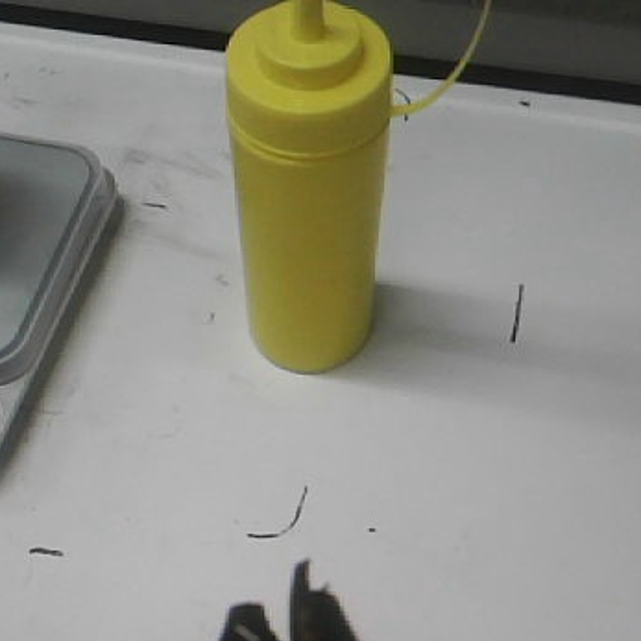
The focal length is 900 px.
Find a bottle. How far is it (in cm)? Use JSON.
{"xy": [309, 63], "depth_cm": 30.2}
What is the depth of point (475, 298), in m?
0.47
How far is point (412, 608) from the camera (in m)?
0.38
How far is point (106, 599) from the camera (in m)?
0.39
